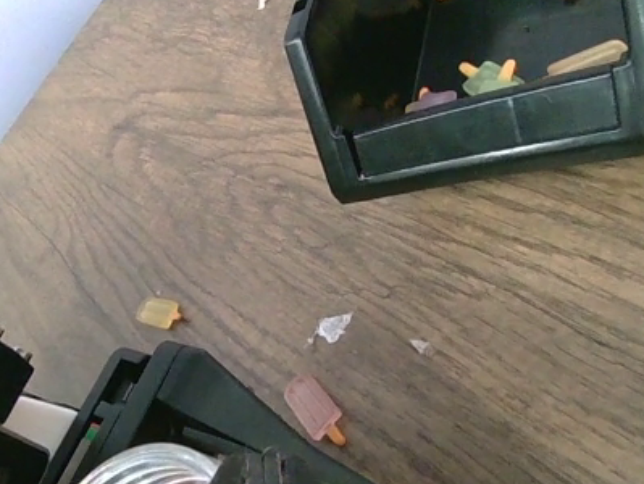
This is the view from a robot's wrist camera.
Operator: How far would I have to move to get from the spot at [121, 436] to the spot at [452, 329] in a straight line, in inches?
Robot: about 4.8 in
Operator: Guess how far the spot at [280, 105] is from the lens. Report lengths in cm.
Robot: about 36.1 cm
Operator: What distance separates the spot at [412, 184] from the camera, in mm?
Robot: about 240 mm
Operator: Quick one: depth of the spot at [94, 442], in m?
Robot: about 0.172 m
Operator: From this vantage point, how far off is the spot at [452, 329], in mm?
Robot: about 233 mm
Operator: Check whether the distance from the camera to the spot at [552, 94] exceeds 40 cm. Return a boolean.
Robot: false
